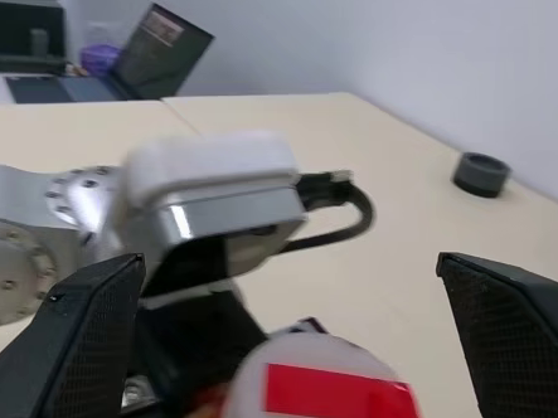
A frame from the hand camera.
Pixel column 14, row 213 lies at roughly 17 cm from the camera.
Along the camera's viewing axis, pixel column 284, row 141 is 15 cm out.
The image puts pixel column 87, row 413 at a depth of 7 cm.
Of pixel column 8, row 253 and pixel column 86, row 287, the more remote from the camera is pixel column 8, row 253.
